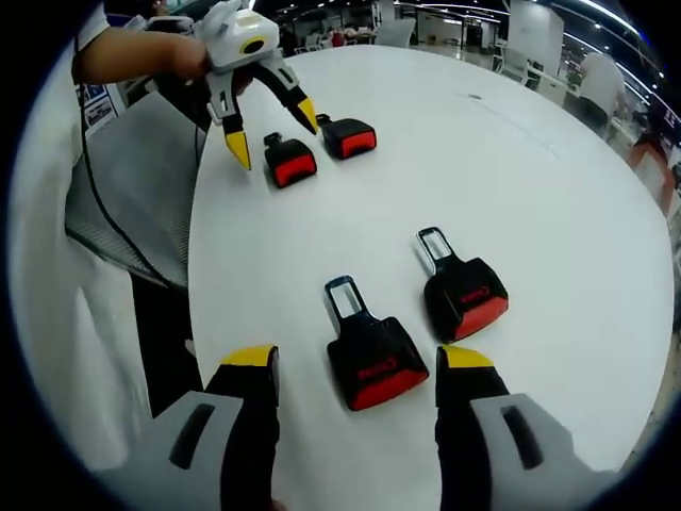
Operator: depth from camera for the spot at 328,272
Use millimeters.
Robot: 175 mm
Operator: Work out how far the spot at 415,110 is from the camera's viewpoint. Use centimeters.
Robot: 34.2 cm
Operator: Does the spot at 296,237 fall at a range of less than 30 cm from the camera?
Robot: Yes
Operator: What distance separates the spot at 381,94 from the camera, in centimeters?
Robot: 39.6 cm
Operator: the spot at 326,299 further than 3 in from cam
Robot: Yes
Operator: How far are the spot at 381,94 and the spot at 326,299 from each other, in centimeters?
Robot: 45.6 cm
